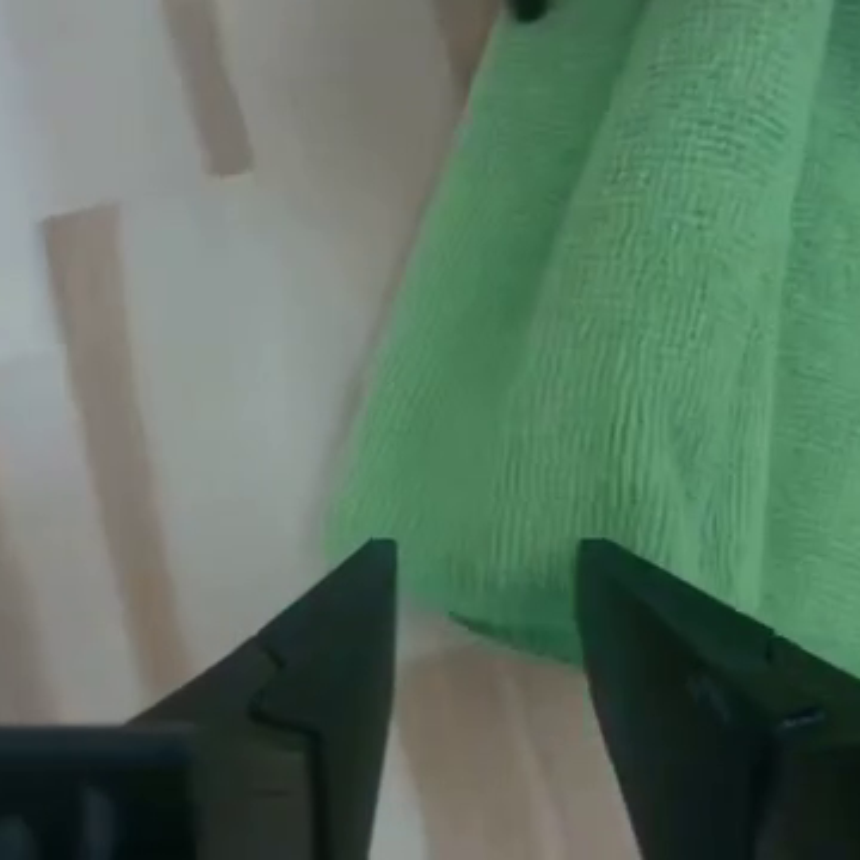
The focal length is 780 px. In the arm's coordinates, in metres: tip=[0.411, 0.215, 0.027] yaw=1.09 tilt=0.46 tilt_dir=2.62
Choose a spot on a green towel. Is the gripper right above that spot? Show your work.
Green towel: at (849, 302)
Where the gripper would land: (478, 559)
Offset right in the image ~ 0.075 m
Offset up in the image ~ 0.048 m
Image right, in the arm's axes = (cos(yaw), sin(yaw)) = (cos(1.09), sin(1.09)) = (0.462, 0.887)
Image up, in the arm's axes = (-sin(yaw), cos(yaw)) = (-0.887, 0.462)
Move = offset right * image right + offset up * image up = 0.075 * (0.462, 0.887) + 0.048 * (-0.887, 0.462) = (-0.008, 0.089) m
Target = tip + move = (0.411, 0.215) + (-0.008, 0.089) = (0.403, 0.304) m
Length of the move = sqrt((-0.008)**2 + 0.089**2) = 0.089 m
Lined up (within 0.02 m)? 0.089 >= 0.02, so no
